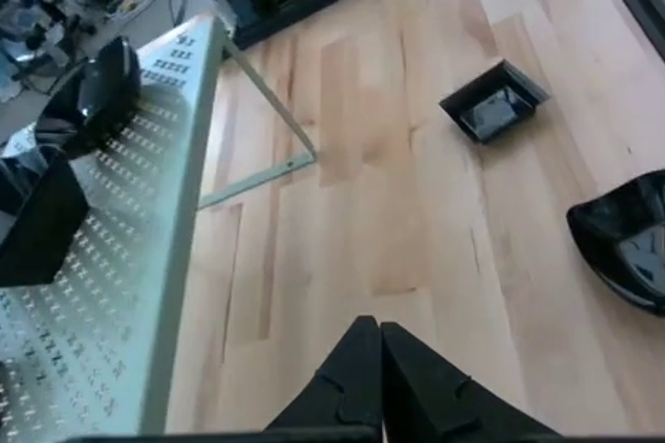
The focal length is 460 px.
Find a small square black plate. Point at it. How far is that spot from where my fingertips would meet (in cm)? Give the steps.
Where the fingertips would meet: at (384, 340), depth ≈ 11.0 cm
Small square black plate: at (498, 100), depth ≈ 35.8 cm
Ahead = object depth - fingertip depth = 35.8 - 11.0 = 24.8 cm
Right of the fingertips ≈ 11.2 cm
Down from the fingertips ≈ -14.4 cm
Total distance = √(ahead² + right² + down²) = √(24.8² + 11.2² + (-14.4)²) = 30.8 cm
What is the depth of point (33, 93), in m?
3.564
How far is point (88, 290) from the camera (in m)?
0.231
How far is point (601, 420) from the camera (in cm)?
23.2
